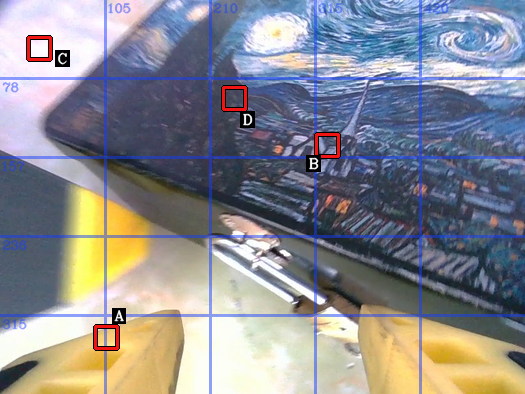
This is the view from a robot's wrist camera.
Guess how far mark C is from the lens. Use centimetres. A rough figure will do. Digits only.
38
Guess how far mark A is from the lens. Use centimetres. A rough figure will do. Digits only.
7
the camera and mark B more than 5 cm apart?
Yes
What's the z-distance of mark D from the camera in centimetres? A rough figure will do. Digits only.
13
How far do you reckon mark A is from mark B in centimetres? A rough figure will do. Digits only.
9
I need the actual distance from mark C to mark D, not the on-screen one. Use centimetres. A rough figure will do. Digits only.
38
